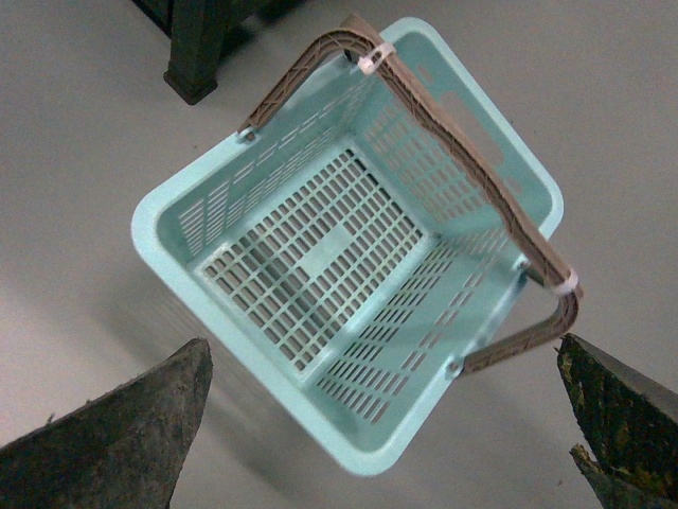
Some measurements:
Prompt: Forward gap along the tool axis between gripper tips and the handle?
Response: 225 mm

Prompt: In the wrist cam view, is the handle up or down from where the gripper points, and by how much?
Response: 56 mm up

